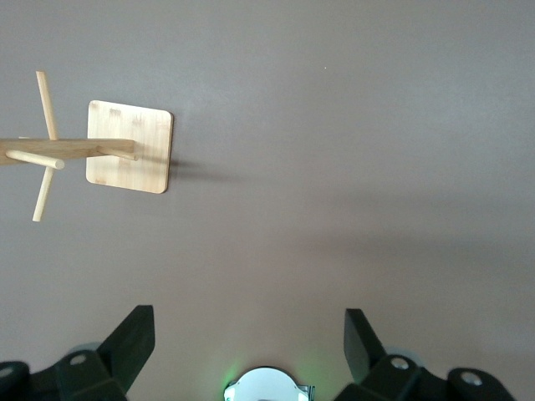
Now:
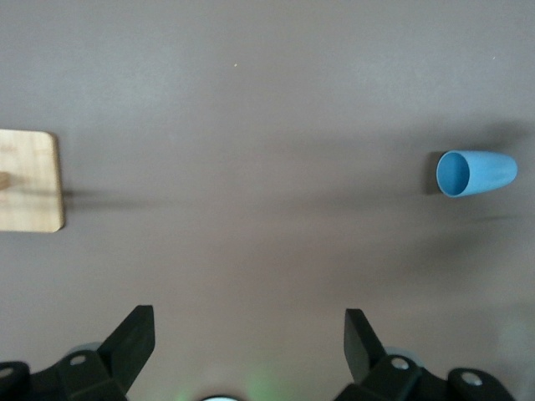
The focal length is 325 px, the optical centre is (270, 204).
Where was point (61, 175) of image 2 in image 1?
[172, 147]
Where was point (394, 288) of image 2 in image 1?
[449, 286]
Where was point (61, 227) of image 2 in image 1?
[164, 190]
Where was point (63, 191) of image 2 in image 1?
[171, 161]
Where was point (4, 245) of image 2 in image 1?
[119, 200]
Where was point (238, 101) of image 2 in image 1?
[323, 98]
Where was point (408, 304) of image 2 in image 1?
[461, 305]
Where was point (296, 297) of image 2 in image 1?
[353, 281]
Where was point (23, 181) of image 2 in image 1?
[144, 149]
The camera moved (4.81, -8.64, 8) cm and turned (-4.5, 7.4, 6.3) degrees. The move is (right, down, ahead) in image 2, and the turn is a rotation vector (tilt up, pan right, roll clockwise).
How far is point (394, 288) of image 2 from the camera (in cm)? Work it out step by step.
In image 1: (449, 286)
Lens distortion: small
Corrected for the turn = (449, 286) rotated by (4.5, -7.4, -6.3) degrees = (402, 239)
Shift in y = 239 - 288 = -49 px
Pixels from centre = 239 - 204 = 35 px
Depth = (focal length × move down - pixels from centre × move ahead) / shift = (325 × (-8.64) - 35 × 8) / (-49) = (-2808 - 280) / (-49) = -3088 / (-49) = 63.0 cm
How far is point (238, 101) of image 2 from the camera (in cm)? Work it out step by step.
In image 1: (323, 98)
Lens distortion: small
Corrected for the turn = (323, 98) rotated by (4.5, -7.4, -6.3) degrees = (268, 67)
Shift in y = 67 - 101 = -34 px
Pixels from centre = 67 - 204 = -137 px
Depth = (focal length × move down - pixels from centre × move ahead) / shift = (325 × (-8.64) - (-137) × 8) / (-34) = (-2808 - (-1096)) / (-34) = -1712 / (-34) = 50.4 cm
